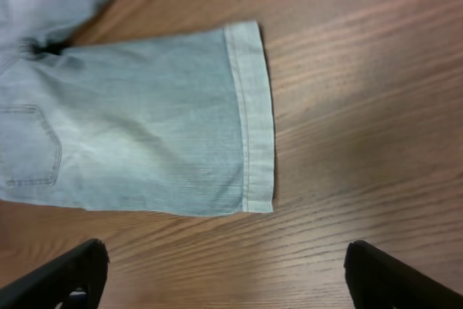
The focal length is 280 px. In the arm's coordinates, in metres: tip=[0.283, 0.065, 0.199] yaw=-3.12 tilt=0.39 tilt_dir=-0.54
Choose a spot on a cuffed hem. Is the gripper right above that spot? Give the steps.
Cuffed hem: at (242, 33)
Spot straight below the gripper: (293, 143)
Offset right in the image: about -0.058 m
Offset up in the image: about 0.111 m
Image right, in the arm's axes = (cos(yaw), sin(yaw)) = (cos(-3.12), sin(-3.12)) = (-1.000, -0.022)
Image up, in the arm's axes = (-sin(yaw), cos(yaw)) = (0.022, -1.000)
Move = offset right * image right + offset up * image up = -0.058 * (-1.000, -0.022) + 0.111 * (0.022, -1.000) = (0.060, -0.110) m
Target = tip + move = (0.283, 0.065) + (0.060, -0.110) = (0.343, -0.045) m
Distance to move = sqrt(0.060^2 + (-0.110)^2) = 0.125 m
Lined up (within 0.02 m)? 0.125 >= 0.02, so no
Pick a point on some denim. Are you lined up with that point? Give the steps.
Denim: at (123, 125)
Spot straight below the gripper: (293, 143)
Offset right in the image: about -0.217 m
Offset up in the image: about 0.009 m
Image right, in the arm's axes = (cos(yaw), sin(yaw)) = (cos(-3.12), sin(-3.12)) = (-1.000, -0.022)
Image up, in the arm's axes = (-sin(yaw), cos(yaw)) = (0.022, -1.000)
Move = offset right * image right + offset up * image up = -0.217 * (-1.000, -0.022) + 0.009 * (0.022, -1.000) = (0.217, -0.004) m
Target = tip + move = (0.283, 0.065) + (0.217, -0.004) = (0.500, 0.061) m
Distance to move = sqrt(0.217^2 + (-0.004)^2) = 0.217 m
Lined up (within 0.02 m)? 0.217 >= 0.02, so no
